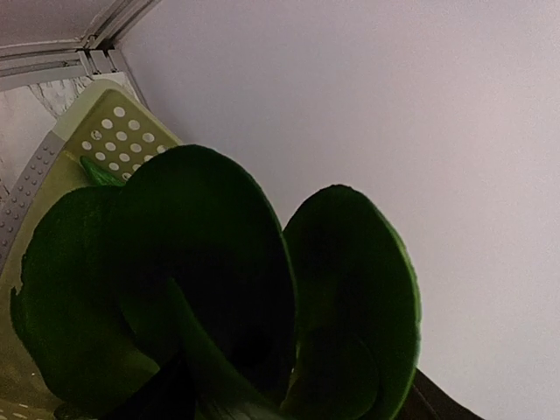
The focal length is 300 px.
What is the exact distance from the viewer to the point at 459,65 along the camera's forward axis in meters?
0.231

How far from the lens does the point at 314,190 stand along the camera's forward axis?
0.322 m

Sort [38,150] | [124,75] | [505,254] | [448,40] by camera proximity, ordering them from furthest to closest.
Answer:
[505,254] → [124,75] → [448,40] → [38,150]

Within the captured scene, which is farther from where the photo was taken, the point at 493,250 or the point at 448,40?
the point at 493,250

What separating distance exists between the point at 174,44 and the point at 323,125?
194 millimetres

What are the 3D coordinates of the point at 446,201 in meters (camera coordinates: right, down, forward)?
(0.178, -0.016, 0.293)

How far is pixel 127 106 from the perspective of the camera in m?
0.185

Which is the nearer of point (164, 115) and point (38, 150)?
point (38, 150)

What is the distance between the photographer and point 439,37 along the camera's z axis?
8.83 inches

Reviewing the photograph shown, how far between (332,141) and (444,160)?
0.121 m

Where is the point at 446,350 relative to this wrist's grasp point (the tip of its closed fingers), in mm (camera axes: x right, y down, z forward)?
(252, 158, 290)

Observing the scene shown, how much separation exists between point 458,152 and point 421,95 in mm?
72

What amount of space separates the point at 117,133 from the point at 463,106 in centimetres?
31.7

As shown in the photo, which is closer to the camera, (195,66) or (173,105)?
(195,66)

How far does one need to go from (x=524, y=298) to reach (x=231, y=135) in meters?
0.454

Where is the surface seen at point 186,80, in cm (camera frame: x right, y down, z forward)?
(-11.1, -15.3, 29.6)

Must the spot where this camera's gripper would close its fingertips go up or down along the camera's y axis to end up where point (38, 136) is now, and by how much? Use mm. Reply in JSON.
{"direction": "up", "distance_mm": 117}

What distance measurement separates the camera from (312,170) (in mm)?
313

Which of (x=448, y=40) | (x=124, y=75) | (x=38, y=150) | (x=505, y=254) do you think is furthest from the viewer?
(x=505, y=254)

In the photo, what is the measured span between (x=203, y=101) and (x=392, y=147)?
0.209 metres

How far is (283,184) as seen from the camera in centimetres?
32.6

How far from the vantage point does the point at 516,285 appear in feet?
1.025

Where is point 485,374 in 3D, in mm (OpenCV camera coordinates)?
(357, 282, 392)

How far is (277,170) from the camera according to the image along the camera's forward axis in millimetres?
321

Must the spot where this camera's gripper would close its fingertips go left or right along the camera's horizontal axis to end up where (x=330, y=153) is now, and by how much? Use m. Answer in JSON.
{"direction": "right", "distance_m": 0.046}

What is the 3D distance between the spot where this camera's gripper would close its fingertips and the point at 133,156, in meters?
0.199

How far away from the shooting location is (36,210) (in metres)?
0.158
